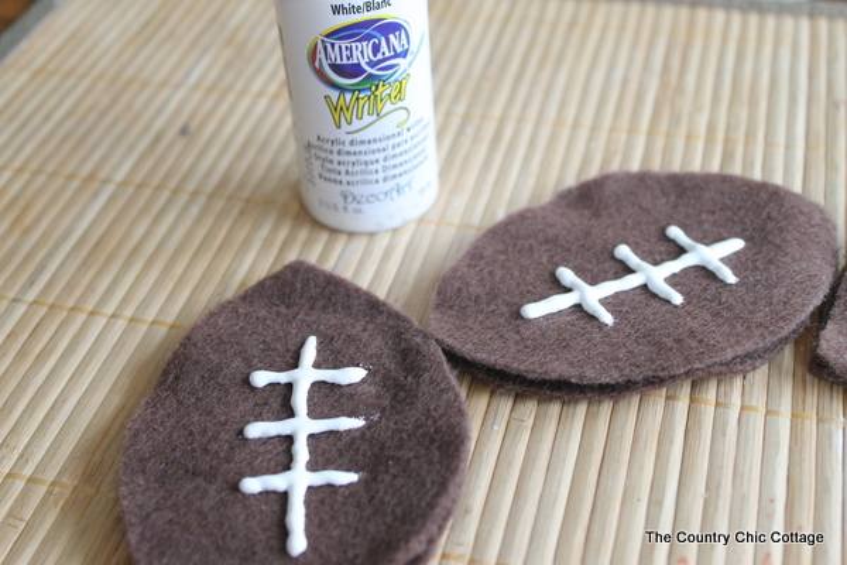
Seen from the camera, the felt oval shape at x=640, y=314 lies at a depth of 27.0 cm.
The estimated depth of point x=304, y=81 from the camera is 27.9 cm.
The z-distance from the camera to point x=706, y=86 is 34.6 cm.
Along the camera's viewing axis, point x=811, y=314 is 27.3 cm out.
